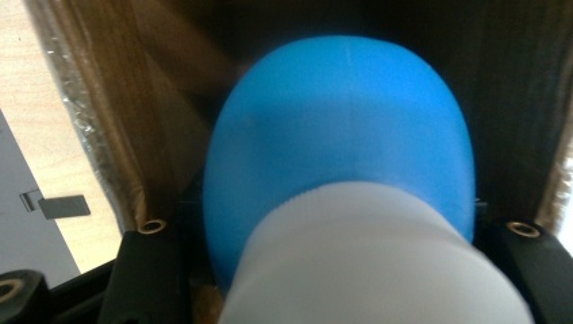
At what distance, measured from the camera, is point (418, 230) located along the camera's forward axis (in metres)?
0.058

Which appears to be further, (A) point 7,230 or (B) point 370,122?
(A) point 7,230

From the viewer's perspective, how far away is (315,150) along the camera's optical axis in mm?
76

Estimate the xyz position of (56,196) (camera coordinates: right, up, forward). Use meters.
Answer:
(-0.214, -0.032, 0.270)

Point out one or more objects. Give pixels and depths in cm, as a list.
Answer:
- white cap [379,263]: 5.2 cm
- rounded blue bottle [338,128]: 7.5 cm

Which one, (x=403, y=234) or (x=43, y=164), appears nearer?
(x=403, y=234)

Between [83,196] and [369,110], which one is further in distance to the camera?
[83,196]

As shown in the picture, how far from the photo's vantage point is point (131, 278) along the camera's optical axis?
68 millimetres

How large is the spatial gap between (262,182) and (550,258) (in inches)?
2.90

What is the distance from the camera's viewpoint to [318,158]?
0.075 m

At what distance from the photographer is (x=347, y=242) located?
0.183 feet

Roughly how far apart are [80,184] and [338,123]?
0.277 meters

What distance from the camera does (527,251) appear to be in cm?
7.4

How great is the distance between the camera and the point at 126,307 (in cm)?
6.1

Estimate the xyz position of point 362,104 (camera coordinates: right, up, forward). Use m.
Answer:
(0.020, 0.015, 0.076)

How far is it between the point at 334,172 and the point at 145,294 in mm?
52

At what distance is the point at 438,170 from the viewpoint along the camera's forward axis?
80mm

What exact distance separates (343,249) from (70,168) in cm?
28.8
